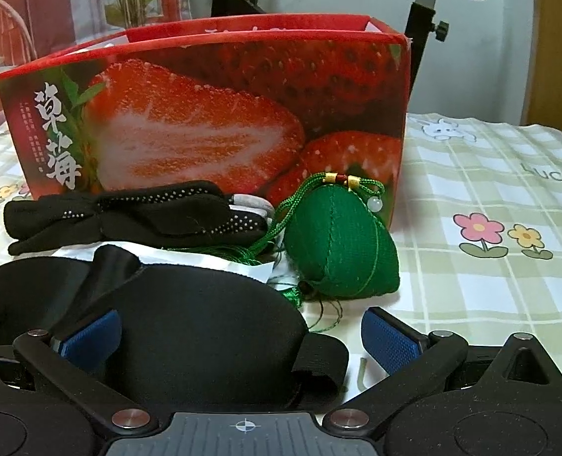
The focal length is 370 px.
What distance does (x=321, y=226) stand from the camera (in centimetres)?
17.9

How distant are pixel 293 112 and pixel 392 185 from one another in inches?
2.99

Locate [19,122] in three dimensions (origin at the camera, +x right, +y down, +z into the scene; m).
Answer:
(-0.209, -0.086, 0.237)

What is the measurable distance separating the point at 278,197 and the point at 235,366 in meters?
0.137

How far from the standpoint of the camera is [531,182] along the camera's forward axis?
300 millimetres

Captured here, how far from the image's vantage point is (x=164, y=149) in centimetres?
23.3

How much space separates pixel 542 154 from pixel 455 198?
202 millimetres

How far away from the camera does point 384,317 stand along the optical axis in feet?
0.413

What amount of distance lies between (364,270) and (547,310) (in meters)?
0.124

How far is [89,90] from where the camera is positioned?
214mm

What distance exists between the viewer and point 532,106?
51.5 cm

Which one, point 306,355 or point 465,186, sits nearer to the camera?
point 306,355

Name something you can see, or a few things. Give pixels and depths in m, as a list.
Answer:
- eye mask (204, 322): 0.135 m

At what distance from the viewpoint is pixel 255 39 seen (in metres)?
0.184

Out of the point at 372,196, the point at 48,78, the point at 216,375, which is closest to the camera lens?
the point at 216,375

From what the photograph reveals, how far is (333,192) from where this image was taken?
7.42 inches

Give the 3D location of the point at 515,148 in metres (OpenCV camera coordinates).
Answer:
(0.286, -0.093, 0.377)

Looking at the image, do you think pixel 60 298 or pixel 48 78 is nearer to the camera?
pixel 60 298
